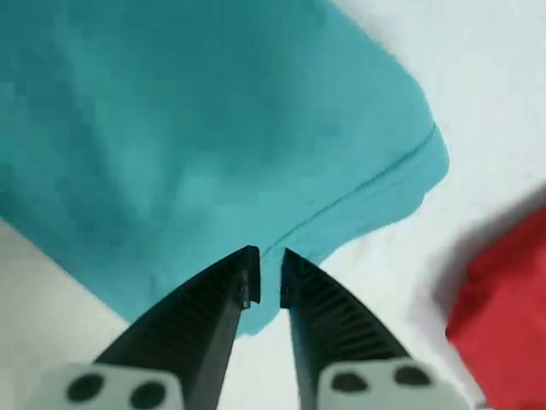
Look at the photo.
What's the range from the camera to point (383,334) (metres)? 0.090
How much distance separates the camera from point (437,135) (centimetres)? 18.6
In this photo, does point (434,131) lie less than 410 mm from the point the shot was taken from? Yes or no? yes
